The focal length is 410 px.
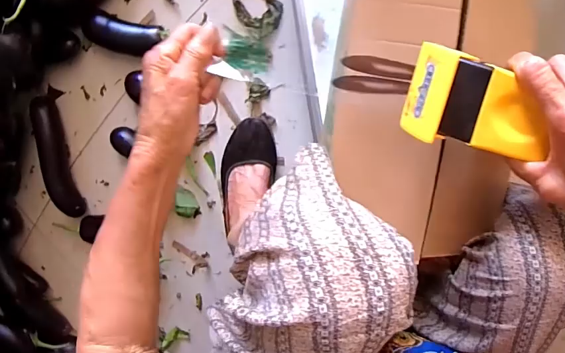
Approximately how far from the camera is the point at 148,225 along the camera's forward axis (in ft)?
1.16

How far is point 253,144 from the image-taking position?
64.0 cm

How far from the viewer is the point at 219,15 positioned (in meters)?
0.61

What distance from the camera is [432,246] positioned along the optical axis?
353mm

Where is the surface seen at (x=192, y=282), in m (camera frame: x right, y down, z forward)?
(-0.178, 0.206, 0.756)

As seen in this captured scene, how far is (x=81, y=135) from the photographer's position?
0.69 m

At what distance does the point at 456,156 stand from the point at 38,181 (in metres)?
0.76

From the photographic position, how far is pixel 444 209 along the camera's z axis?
0.34m

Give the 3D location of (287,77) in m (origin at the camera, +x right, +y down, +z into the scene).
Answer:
(0.006, -0.158, 0.639)

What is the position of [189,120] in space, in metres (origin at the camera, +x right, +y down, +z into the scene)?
(-0.083, -0.048, 0.354)

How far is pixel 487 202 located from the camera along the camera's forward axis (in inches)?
14.23

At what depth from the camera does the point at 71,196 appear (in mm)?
689

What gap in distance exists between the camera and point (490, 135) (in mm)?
247
